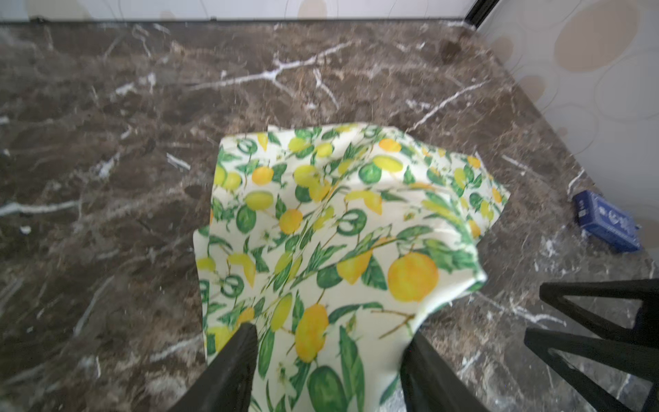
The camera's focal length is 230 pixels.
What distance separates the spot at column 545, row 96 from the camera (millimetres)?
Approximately 501 millimetres.
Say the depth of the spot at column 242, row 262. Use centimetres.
Approximately 20.8 centimetres.
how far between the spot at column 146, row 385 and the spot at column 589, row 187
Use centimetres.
Approximately 66.4 centimetres.
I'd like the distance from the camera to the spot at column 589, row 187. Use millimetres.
Approximately 410 millimetres.
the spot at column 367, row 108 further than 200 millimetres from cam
Yes.
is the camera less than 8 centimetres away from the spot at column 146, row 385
No.
